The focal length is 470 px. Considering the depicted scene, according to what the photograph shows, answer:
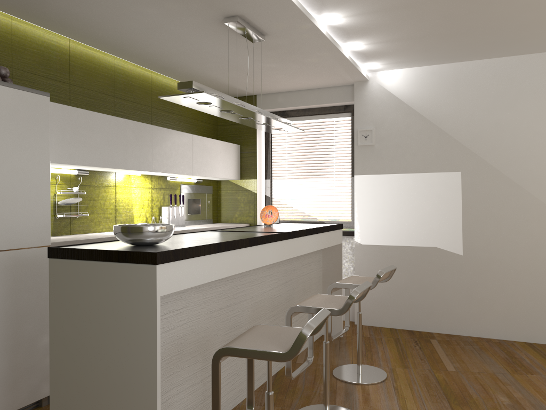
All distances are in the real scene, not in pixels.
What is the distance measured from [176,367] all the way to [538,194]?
373cm

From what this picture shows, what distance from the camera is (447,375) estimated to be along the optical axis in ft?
12.1

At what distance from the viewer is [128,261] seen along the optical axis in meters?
2.12

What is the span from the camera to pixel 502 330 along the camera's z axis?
182 inches

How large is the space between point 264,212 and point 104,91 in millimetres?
1807

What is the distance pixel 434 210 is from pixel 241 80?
2.46 meters

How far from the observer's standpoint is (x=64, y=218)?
12.6ft

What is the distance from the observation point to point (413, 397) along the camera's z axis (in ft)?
10.7

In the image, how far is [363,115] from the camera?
203 inches

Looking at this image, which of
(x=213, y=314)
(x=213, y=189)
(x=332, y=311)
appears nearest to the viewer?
(x=332, y=311)

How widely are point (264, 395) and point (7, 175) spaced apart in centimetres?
221

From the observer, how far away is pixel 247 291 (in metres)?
3.29

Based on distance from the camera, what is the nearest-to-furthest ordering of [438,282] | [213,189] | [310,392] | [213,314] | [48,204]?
[213,314] → [48,204] → [310,392] → [438,282] → [213,189]

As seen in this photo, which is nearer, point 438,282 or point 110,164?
point 110,164

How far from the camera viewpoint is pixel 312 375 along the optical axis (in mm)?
3696

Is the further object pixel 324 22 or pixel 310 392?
pixel 324 22

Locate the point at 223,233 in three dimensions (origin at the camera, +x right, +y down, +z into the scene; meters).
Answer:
(-0.35, 0.20, 3.36)

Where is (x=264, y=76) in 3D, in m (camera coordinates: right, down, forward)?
(-0.09, -1.34, 4.94)

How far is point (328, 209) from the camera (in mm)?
5652

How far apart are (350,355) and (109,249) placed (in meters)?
2.65

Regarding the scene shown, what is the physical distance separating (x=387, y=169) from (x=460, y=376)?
87.3 inches

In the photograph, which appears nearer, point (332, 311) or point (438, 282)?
point (332, 311)

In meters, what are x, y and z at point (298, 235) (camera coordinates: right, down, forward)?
(0.20, 0.23, 3.62)
